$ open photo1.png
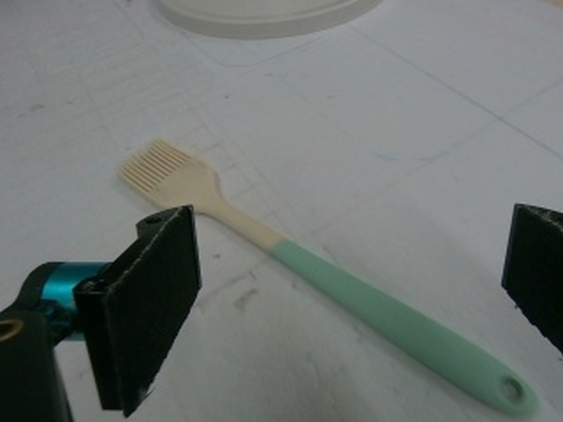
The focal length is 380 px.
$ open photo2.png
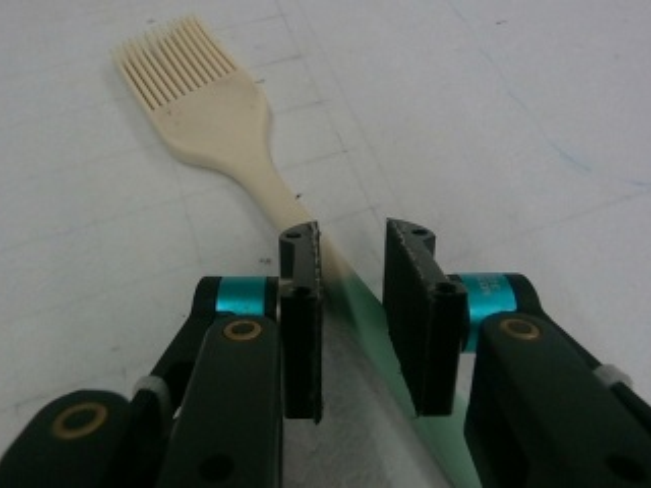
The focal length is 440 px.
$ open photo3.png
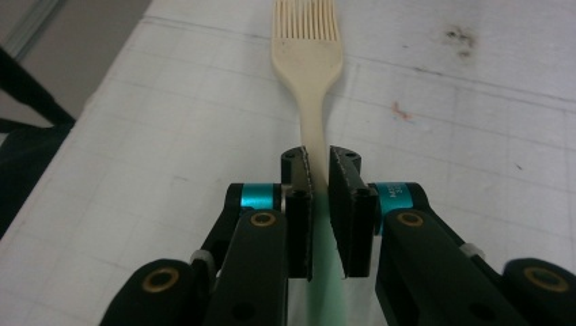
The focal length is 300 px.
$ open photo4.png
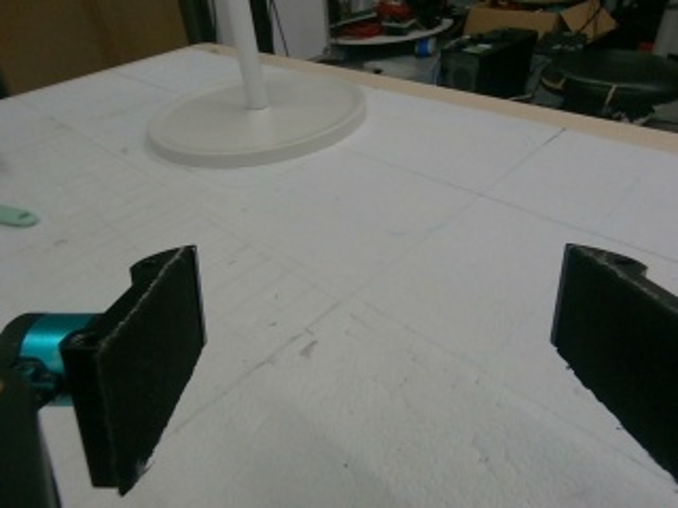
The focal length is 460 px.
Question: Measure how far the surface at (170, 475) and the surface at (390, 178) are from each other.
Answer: 234 mm.

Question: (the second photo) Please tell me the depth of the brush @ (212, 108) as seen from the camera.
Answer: 126 mm.

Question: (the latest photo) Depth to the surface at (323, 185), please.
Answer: 331 mm.

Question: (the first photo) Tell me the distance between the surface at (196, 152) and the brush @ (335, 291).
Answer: 110 mm.

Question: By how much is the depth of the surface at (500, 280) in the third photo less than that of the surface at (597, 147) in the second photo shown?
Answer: 84 mm.

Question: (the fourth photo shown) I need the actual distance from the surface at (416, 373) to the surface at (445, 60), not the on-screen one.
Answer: 1557 mm.

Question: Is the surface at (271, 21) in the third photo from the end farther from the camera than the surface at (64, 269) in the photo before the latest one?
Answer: Yes.

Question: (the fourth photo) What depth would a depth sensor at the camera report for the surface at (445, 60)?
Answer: 1546 mm.

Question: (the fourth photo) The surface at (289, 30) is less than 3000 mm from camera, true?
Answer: Yes.

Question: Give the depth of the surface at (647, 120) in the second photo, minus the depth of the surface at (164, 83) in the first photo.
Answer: -114 mm.

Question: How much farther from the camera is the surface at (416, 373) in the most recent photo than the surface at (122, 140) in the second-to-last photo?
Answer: 61 mm.

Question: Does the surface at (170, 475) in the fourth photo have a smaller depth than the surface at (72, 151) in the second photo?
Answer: No.

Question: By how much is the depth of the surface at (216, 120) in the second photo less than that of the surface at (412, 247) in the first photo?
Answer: 32 mm.

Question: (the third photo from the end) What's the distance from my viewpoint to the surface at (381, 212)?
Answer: 119 mm.

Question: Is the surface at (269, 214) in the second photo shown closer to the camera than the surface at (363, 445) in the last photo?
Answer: Yes.

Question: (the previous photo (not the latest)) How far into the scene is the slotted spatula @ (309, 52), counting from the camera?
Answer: 127 mm.

